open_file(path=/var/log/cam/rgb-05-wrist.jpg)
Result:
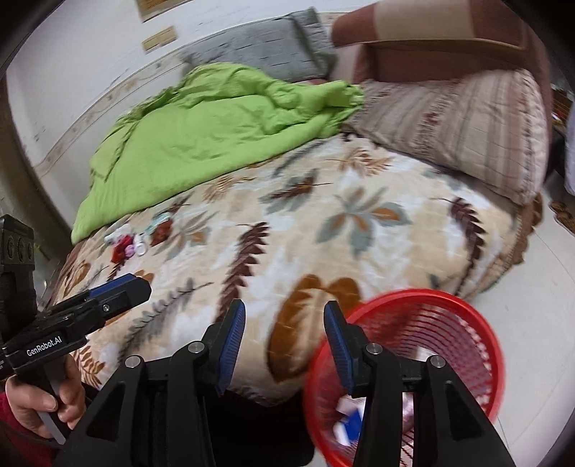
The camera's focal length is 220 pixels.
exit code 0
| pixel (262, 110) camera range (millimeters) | 664 |
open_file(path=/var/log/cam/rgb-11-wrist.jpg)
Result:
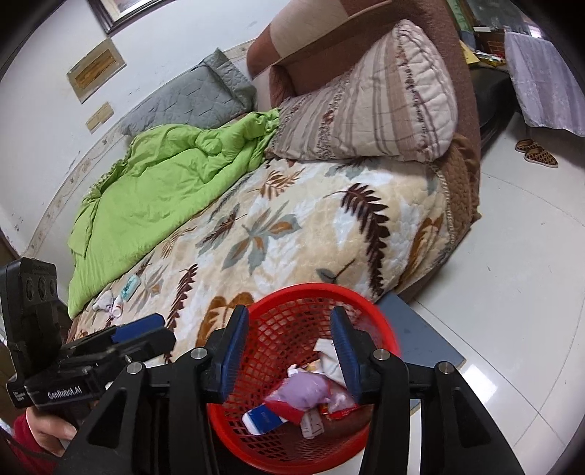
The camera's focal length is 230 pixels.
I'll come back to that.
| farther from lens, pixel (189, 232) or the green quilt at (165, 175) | green quilt at (165, 175) |
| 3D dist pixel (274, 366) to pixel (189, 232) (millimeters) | 456 |
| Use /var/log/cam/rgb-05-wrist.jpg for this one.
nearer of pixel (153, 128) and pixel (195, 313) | pixel (195, 313) |
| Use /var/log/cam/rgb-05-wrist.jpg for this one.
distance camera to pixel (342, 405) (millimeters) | 193 |
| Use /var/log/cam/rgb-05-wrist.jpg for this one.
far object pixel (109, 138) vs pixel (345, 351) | pixel (109, 138) |
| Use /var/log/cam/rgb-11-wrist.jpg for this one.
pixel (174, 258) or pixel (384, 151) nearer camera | pixel (384, 151) |
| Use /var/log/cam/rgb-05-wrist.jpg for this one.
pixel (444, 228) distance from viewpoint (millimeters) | 263 |
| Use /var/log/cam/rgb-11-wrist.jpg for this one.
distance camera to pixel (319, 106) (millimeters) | 522 |
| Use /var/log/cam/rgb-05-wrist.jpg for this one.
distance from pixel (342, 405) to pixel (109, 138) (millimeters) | 1146 |
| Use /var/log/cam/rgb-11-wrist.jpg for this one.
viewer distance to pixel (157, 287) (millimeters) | 481 |
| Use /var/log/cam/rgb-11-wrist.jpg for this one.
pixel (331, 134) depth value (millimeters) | 440 |
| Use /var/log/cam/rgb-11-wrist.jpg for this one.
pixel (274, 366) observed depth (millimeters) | 281 |
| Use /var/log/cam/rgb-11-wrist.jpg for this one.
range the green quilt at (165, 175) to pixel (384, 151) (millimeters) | 800 |
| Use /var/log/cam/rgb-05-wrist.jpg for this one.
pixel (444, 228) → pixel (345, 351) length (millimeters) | 291 |
